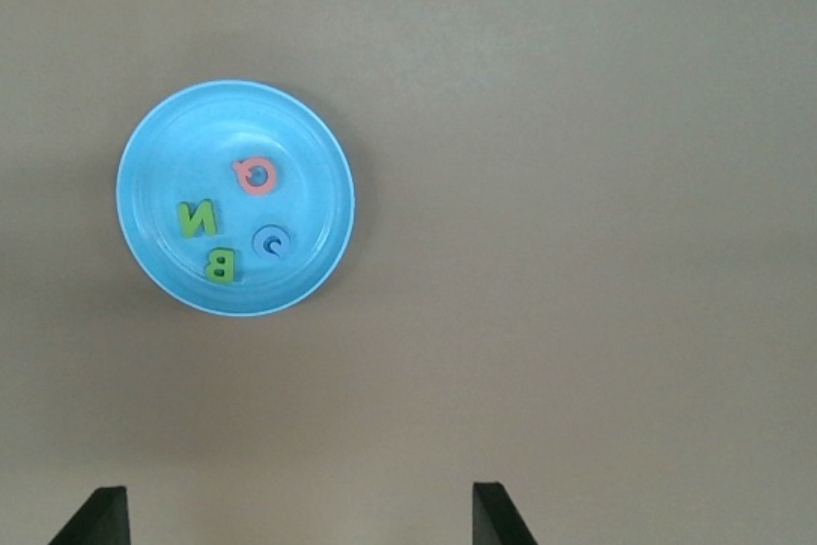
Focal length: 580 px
(1) Determine the lateral and vertical displacement of the end effector required to align it with the green letter @ (203, 219) in the gripper's own frame. (Unit: inches)
Solution: Left by 4.0 inches and up by 2.9 inches.
(2) Estimate the left/right move needed to align the gripper with the blue plate @ (236, 196). (Unit: inches)
Solution: Left by 2.9 inches.
(3) How much does the wrist need to advance for the fingertips to be even with the blue plate @ (236, 196)? (Unit: inches)
Solution: About 13.9 inches.
(4) How far forward must the end effector still travel before its fingertips come level with the green letter @ (203, 219)? (Unit: inches)
Solution: About 13.8 inches.
